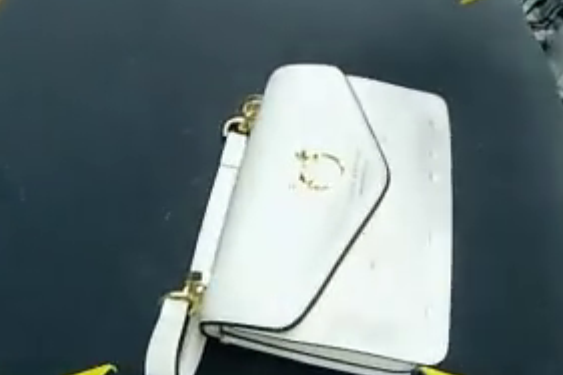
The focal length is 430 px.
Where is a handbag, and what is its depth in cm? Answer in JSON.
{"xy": [337, 223], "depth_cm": 22.8}
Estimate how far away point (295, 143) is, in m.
0.258
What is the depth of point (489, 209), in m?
0.315
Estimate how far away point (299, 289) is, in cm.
21.1
